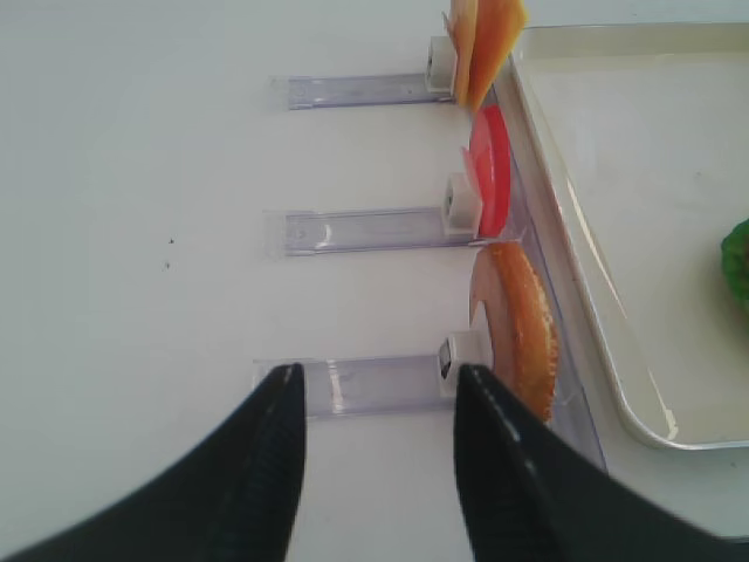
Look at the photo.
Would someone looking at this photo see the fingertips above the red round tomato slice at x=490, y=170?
no

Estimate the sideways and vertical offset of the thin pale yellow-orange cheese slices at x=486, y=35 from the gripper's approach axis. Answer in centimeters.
8.4 right, 6.6 up

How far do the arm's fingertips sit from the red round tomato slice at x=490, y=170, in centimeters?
24.0

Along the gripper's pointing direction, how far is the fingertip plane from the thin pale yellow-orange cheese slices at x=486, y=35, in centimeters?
34.9

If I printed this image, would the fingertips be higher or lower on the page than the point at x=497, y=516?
higher

